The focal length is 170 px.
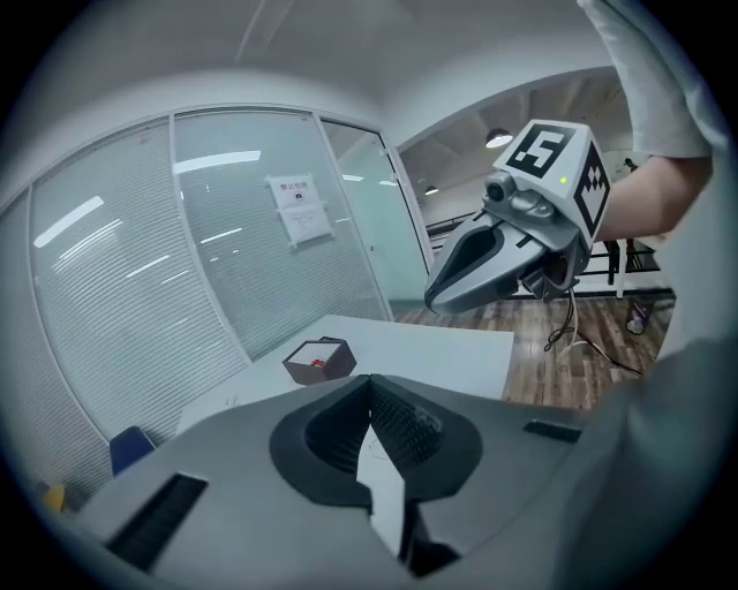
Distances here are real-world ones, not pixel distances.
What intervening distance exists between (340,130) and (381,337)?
2.10 metres

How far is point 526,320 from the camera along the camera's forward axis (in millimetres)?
1521

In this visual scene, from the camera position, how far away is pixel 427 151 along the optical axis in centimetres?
312.0

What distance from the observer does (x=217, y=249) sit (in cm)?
74.4

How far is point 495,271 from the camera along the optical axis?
0.12 m

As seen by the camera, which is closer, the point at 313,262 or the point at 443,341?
the point at 443,341

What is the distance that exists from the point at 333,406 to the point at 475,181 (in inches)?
176.72

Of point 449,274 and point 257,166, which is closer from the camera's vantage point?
point 449,274

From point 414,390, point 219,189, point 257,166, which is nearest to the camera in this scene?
point 414,390

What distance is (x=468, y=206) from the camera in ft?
10.94

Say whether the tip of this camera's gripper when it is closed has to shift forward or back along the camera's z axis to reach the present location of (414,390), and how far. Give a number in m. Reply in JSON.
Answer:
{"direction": "back", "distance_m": 0.027}

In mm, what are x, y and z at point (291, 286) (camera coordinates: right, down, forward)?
(-475, -28, 1023)

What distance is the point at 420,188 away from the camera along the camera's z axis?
3.67 metres

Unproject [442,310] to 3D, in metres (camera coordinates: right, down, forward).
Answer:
(0.064, 0.017, 0.142)

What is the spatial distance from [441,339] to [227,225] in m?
1.16

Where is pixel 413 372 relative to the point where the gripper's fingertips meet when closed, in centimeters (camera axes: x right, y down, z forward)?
(11.4, 16.8, 32.5)

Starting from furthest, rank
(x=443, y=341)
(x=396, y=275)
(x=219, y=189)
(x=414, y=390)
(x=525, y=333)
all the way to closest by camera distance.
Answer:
(x=396, y=275), (x=525, y=333), (x=219, y=189), (x=443, y=341), (x=414, y=390)

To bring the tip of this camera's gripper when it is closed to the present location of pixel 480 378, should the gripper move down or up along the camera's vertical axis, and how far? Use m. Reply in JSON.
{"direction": "down", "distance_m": 0.147}

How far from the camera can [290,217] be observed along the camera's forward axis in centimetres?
101.7

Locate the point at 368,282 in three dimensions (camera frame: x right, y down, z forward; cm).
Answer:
(0.3, -6.9, 147.6)

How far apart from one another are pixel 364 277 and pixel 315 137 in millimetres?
1284

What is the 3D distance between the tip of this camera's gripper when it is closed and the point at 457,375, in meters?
0.37

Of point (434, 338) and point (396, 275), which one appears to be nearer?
point (434, 338)

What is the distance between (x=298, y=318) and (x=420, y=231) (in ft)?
5.90

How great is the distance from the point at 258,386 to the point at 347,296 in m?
0.86

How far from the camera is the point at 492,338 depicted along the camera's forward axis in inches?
16.76

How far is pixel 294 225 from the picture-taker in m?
1.04
